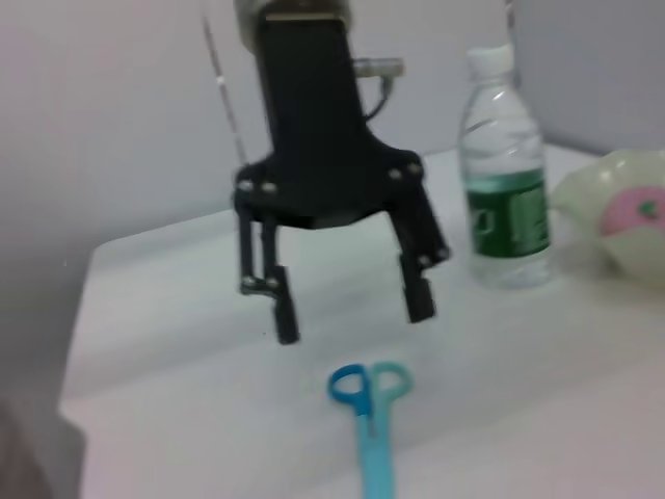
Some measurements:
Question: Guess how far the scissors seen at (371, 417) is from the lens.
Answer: 35.9 centimeters

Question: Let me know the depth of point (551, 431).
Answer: 32.9 centimeters

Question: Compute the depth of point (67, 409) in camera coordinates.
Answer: 44.5 centimeters

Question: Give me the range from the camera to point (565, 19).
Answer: 74.4 centimeters

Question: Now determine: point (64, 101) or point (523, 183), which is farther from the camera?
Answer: point (64, 101)

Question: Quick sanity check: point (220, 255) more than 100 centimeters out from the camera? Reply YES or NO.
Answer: NO

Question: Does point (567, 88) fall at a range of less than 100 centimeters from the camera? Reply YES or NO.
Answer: YES

